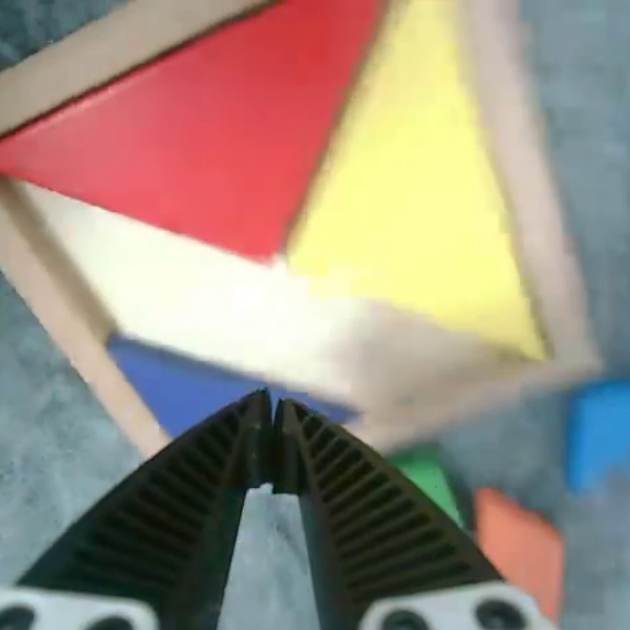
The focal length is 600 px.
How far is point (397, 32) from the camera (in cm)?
12.5
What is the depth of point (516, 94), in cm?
13.3
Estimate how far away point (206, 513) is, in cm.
9.4
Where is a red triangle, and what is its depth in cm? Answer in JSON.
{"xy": [199, 145], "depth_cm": 13.3}
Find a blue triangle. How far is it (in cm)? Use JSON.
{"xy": [618, 417], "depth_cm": 16.6}
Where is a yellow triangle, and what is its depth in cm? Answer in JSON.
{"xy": [403, 226], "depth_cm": 14.4}
